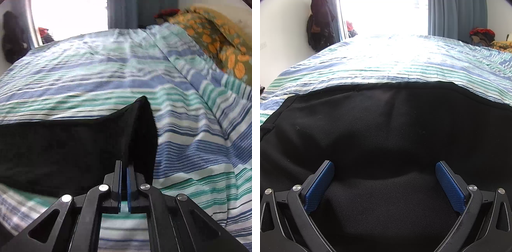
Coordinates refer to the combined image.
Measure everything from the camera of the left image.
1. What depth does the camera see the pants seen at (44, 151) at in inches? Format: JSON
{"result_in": 6.6}
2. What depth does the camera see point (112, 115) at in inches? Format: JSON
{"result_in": 8.2}
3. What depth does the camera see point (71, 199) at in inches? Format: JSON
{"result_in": 2.3}
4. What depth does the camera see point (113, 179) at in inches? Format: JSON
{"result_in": 3.3}
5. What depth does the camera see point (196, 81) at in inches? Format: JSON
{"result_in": 9.9}
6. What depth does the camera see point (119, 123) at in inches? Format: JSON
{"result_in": 7.3}
